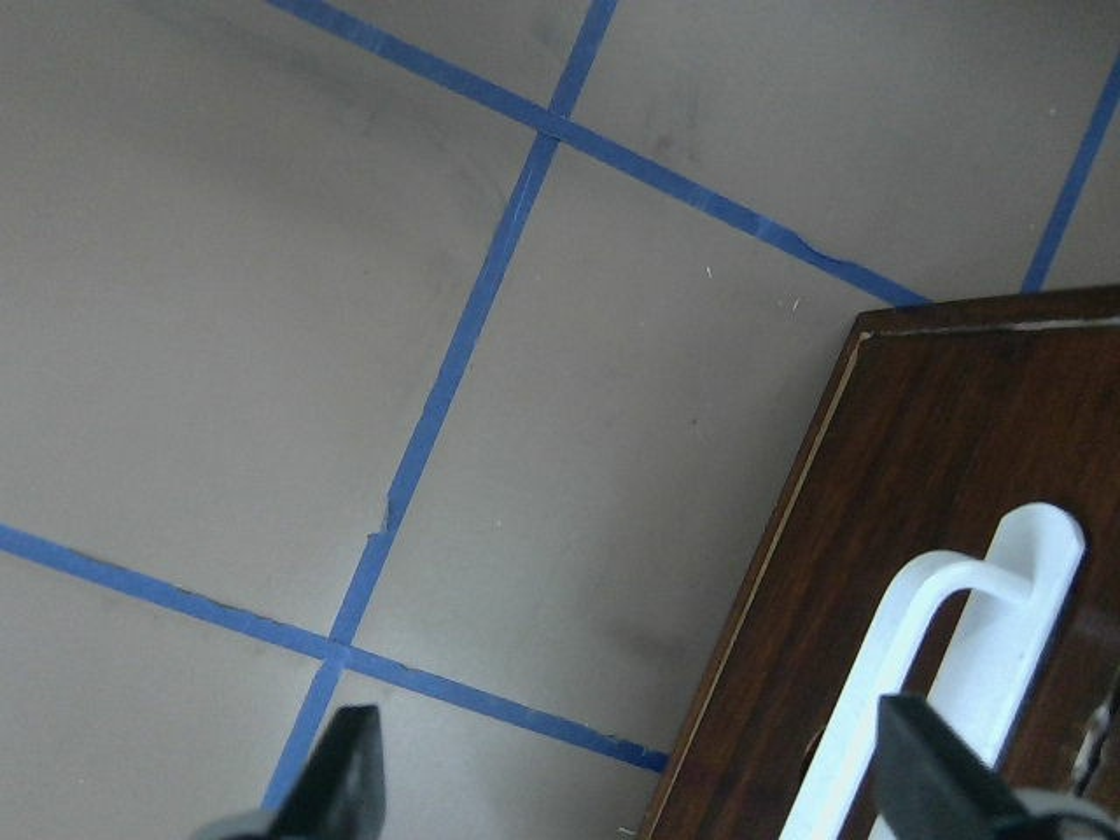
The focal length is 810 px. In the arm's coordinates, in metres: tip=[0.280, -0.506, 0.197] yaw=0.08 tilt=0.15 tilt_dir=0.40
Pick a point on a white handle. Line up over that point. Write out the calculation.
White handle: pixel (1024, 576)
Going straight down, the gripper lands at: (528, 533)
Gap right in the image ≈ 0.115 m
Gap up in the image ≈ 0.013 m (measured in the arm's xy plane; from this camera angle, the point appears below the landing spot)
Image right, in the arm's axes = (cos(yaw), sin(yaw)) = (cos(0.08), sin(0.08)) = (0.997, 0.080)
Image up, in the arm's axes = (-sin(yaw), cos(yaw)) = (-0.080, 0.997)
Move = gap right × image right + gap up × image up = 0.115 × (0.997, 0.080) + 0.013 × (-0.080, 0.997) = (0.114, 0.022) m
New position = tip + move = (0.280, -0.506) + (0.114, 0.022) = (0.394, -0.484) m
Length of the move = √(0.114² + 0.022²) = 0.116 m
Lined up already (within 0.02 m)? 0.116 ≥ 0.02, so no
